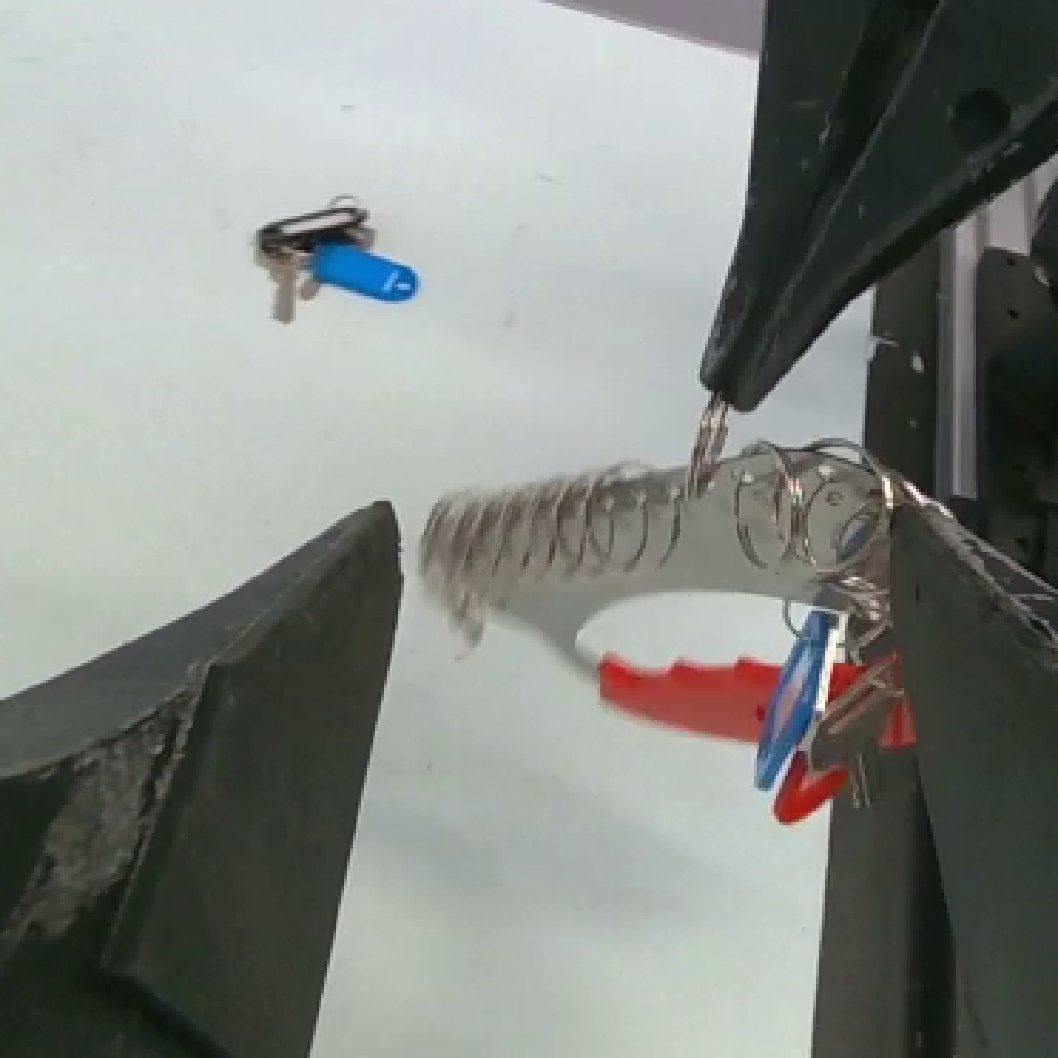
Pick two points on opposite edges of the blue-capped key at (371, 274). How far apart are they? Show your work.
Actual span ≈ 4.7 cm
Edge pixels: (311, 258), (416, 286)
Span in the image = sqrt((416 - 311)^2 + (286 - 258)^2) = 109 px
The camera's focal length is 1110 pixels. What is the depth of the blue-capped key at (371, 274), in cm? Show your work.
Distance from the camera = focal length * actual span / span in the image = 1110 * 4.7 / 109 = 47.9 cm
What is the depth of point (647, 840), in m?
0.354
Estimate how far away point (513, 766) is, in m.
0.361
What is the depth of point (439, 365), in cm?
46.6
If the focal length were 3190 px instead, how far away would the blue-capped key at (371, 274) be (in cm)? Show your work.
Distance from the camera = focal length * actual span / span in the image = 3190 * 4.7 / 109 = 137.6 cm
